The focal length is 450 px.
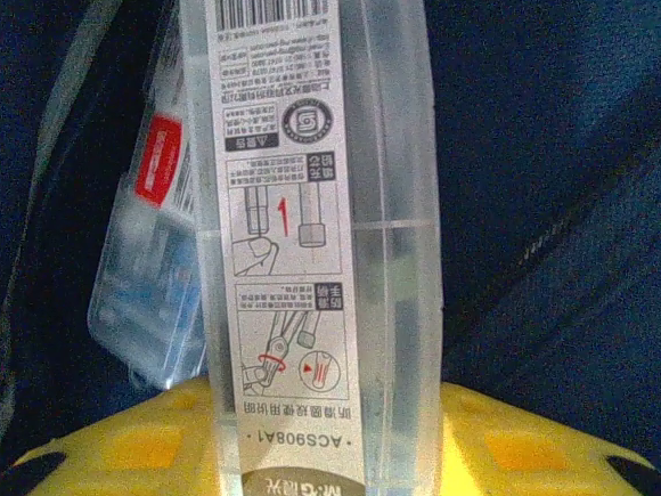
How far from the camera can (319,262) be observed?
2.91 inches

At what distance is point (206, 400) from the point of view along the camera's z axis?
0.271ft

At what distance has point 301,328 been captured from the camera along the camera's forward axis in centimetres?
7.5

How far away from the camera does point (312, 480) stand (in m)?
0.077

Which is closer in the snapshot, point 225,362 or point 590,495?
point 590,495

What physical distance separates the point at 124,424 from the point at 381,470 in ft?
0.142

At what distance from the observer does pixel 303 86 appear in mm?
76

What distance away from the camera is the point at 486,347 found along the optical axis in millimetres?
92

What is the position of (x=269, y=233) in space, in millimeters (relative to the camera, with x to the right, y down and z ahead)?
(-10, -3, 76)

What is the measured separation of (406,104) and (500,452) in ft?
0.200

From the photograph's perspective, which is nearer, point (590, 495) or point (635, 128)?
point (590, 495)

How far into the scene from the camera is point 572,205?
0.084 meters

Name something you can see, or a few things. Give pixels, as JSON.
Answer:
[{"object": "red label", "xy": [157, 161]}, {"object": "clear plastic case", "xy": [307, 197]}]

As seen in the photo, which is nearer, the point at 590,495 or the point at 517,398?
the point at 590,495

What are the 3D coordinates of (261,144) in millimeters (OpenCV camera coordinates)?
(-12, -18, 76)

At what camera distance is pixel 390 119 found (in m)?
0.080

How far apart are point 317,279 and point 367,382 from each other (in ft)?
0.063

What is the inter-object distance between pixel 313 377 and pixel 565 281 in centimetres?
5.2
